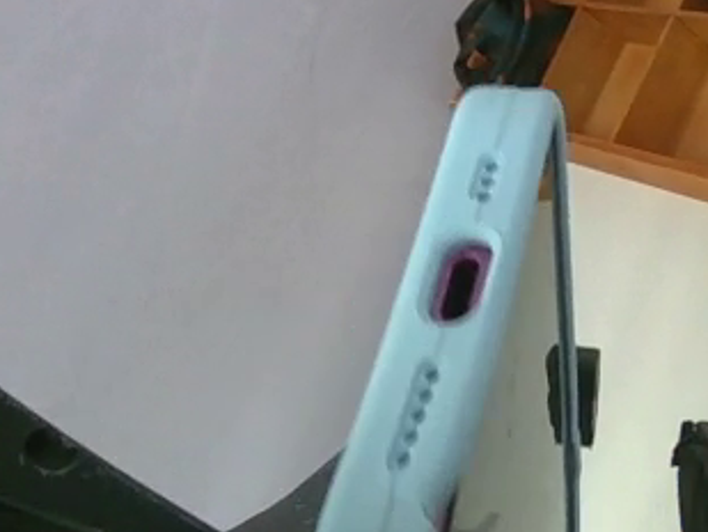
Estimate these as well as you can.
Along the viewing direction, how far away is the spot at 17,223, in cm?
61.2 centimeters

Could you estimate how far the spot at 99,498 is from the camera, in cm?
18.8 centimeters

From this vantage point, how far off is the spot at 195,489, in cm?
69.5 centimeters

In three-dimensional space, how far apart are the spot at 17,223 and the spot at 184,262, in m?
0.098 meters

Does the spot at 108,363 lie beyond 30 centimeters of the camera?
yes

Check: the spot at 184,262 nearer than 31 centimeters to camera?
no

